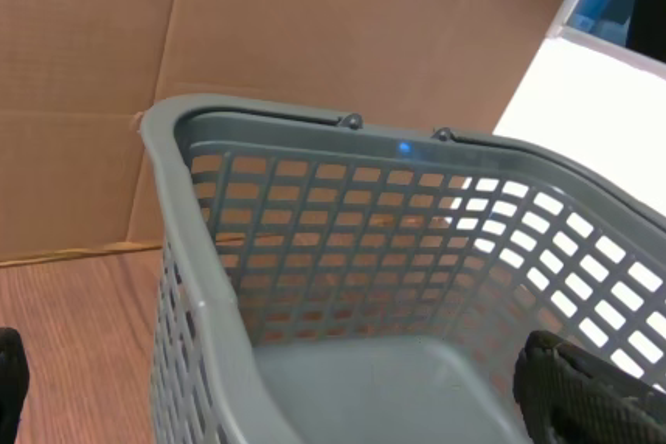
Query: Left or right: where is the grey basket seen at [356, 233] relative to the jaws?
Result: right
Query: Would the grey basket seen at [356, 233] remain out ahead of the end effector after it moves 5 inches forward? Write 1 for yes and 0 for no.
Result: 1
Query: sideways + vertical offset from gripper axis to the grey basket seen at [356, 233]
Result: right: 3.0 inches, down: 6.6 inches
